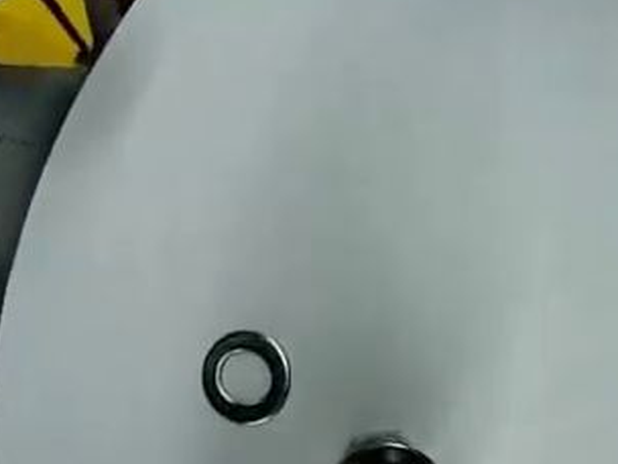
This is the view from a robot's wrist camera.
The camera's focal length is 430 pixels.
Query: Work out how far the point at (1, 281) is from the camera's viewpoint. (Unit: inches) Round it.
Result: 8 in
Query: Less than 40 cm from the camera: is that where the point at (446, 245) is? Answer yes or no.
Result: Yes
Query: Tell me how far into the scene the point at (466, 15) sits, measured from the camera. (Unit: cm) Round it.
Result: 20 cm
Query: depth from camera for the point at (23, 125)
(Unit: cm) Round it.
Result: 21 cm
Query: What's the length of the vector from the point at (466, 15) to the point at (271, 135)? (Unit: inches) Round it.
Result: 5 in
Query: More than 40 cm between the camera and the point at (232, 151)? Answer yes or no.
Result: No
